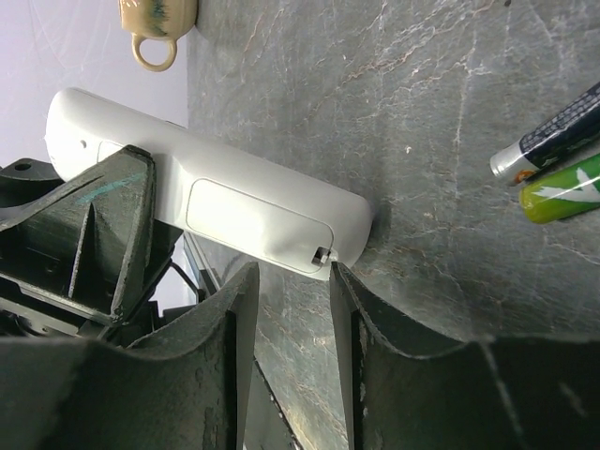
**Question:** For alignment with the remote control, what lateral step should the arm take, in centimetres?
**Answer:** left 2.7 cm

**Question:** From the tips of the fingers, how far forward along the approach axis is the remote control, in centimetres?
**Answer:** 2.2 cm

**Question:** quick check: the green battery left or right of the tool tip
**Answer:** right

